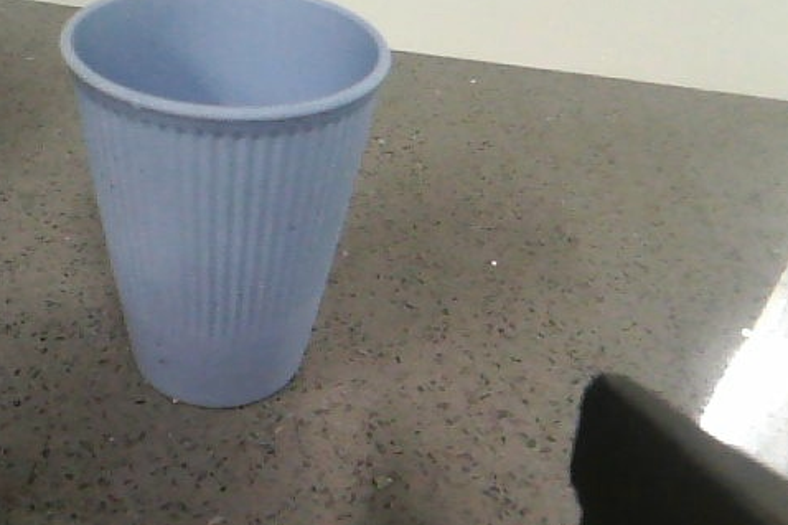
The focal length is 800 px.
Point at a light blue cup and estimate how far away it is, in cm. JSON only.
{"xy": [225, 93], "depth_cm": 24.9}
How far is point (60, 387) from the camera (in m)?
0.25
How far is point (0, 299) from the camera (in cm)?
27.7
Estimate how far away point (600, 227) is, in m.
0.34
